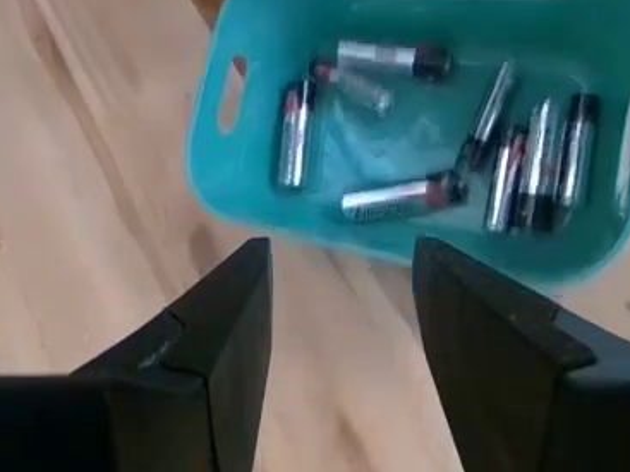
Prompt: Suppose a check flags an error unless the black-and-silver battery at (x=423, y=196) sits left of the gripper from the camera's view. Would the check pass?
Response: no

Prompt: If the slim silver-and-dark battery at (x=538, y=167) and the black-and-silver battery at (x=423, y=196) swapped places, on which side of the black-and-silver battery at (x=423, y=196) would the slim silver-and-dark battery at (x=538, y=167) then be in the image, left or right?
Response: left

